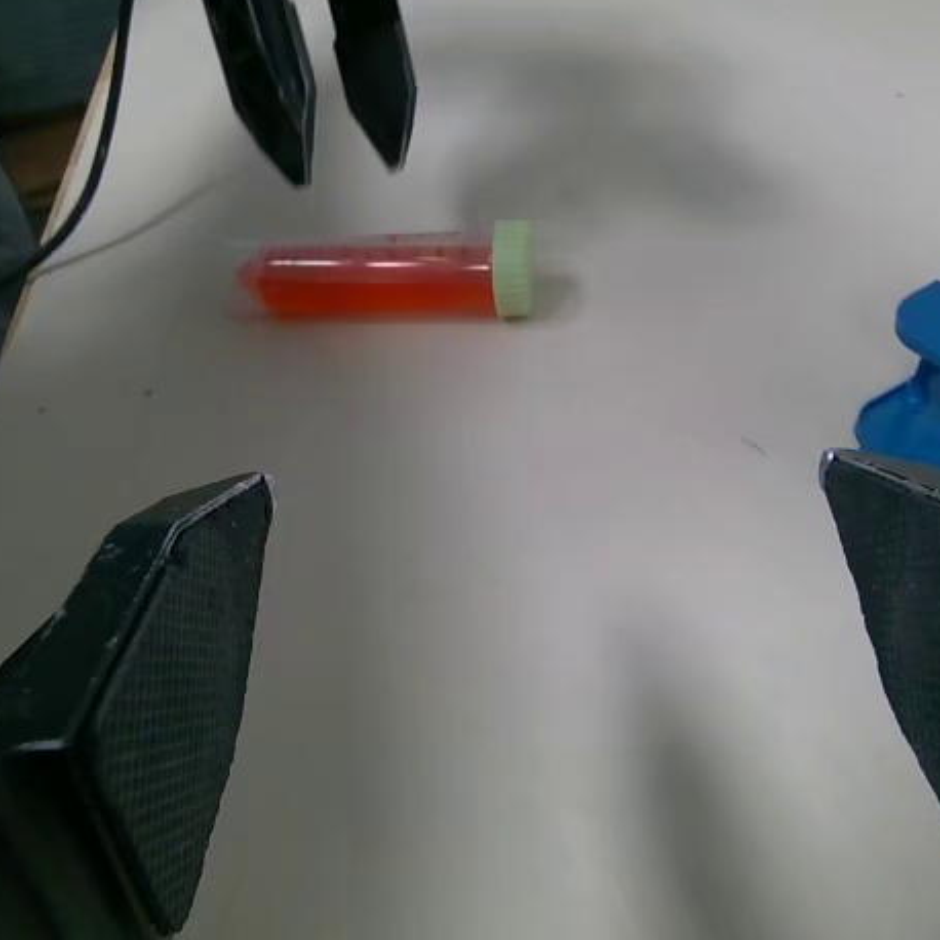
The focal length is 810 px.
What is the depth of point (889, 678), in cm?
8.7
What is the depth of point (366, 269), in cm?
28.2
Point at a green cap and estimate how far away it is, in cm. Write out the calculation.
Location: (512, 237)
Edges: (513, 220), (513, 317)
Apparent span = 317 - 220 = 97 px
Actual span ≈ 3.5 cm
Depth = focal length * actual span / apparent span = 810 * 3.5 / 97 = 29.2 cm
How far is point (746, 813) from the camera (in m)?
0.165
